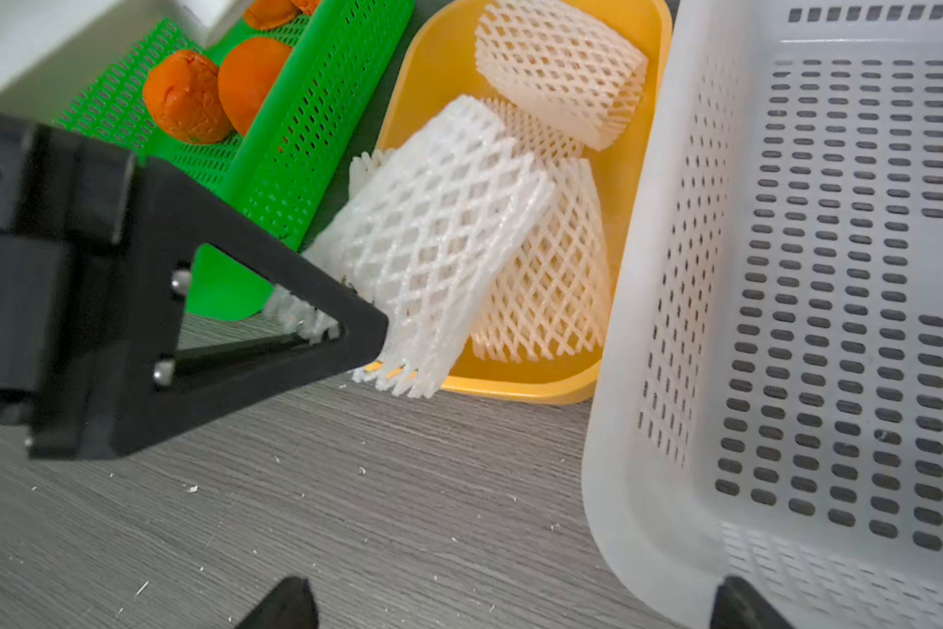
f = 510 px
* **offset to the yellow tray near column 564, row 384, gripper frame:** right 2 centimeters, down 4 centimeters, forward 12 centimeters
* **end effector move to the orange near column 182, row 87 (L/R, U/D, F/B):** left 26 centimeters, up 5 centimeters, forward 36 centimeters
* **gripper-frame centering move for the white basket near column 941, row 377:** right 19 centimeters, down 5 centimeters
